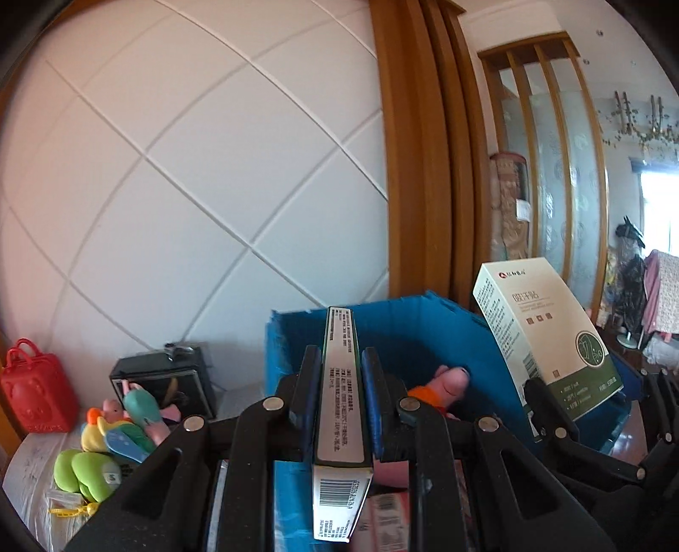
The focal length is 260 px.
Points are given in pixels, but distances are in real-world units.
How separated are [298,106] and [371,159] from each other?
0.293 m

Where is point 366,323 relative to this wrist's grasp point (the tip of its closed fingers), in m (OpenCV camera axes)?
(0.066, 0.051, 0.481)

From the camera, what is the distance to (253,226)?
2.206 feet

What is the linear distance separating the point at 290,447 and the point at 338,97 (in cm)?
90.6

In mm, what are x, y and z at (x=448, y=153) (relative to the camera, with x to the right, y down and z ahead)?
(368, -448, 734)

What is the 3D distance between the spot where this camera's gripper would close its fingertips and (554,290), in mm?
168

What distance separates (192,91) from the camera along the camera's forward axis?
1.603ft

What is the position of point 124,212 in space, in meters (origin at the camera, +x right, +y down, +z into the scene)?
(-0.567, -0.198, 0.495)

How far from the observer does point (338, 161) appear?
2.425 feet

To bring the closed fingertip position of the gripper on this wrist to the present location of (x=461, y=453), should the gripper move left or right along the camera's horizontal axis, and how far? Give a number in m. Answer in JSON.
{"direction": "right", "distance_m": 0.036}

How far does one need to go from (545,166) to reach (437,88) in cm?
79.1

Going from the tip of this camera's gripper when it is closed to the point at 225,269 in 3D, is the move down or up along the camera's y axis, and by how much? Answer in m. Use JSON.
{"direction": "up", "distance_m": 0.083}

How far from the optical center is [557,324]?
0.419ft

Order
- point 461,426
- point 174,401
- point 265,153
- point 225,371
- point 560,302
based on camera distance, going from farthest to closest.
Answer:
1. point 225,371
2. point 265,153
3. point 174,401
4. point 560,302
5. point 461,426

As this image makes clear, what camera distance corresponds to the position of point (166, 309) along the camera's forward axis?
1.984 feet

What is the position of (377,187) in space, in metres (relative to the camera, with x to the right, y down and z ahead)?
(0.131, -0.331, 0.816)

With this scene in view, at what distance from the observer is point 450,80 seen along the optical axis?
0.672 m

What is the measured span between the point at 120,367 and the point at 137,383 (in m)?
0.092

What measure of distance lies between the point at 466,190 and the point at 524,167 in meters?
0.515

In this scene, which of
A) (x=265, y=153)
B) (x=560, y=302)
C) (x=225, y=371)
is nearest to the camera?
(x=560, y=302)

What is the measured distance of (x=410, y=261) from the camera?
799 mm

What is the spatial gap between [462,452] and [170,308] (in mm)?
742

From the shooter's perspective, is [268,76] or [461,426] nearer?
[461,426]

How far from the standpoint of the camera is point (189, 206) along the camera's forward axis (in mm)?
582

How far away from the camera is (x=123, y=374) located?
0.457 metres

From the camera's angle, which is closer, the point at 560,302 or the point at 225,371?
the point at 560,302
